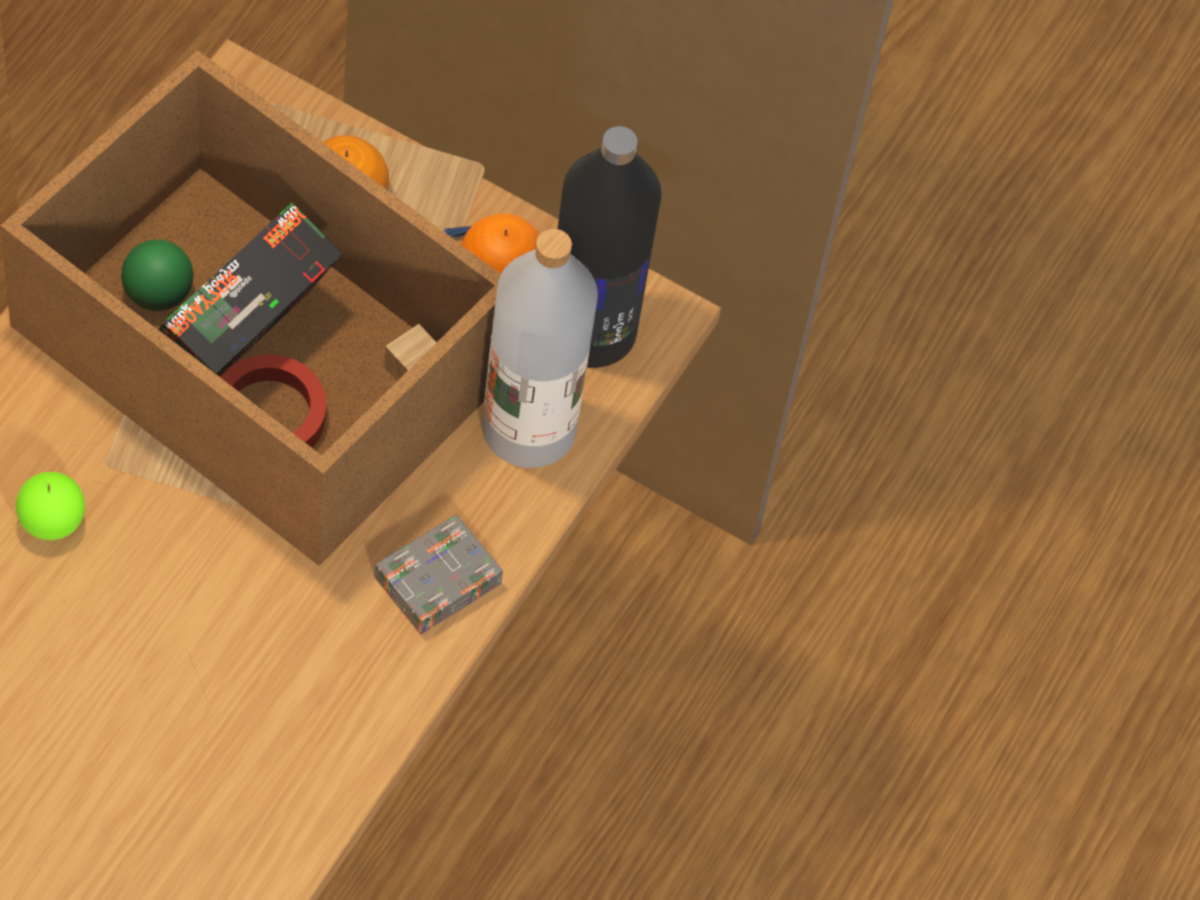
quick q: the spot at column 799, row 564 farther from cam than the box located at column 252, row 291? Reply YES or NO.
YES.

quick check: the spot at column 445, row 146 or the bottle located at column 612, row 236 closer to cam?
The bottle located at column 612, row 236.

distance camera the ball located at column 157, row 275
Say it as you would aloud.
Three hundred forty-five centimetres.

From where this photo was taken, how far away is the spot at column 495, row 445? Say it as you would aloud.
Three hundred forty-five centimetres.

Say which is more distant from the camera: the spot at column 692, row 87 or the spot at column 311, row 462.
The spot at column 692, row 87.

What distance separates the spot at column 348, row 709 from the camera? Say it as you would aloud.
Three hundred thirty-two centimetres.

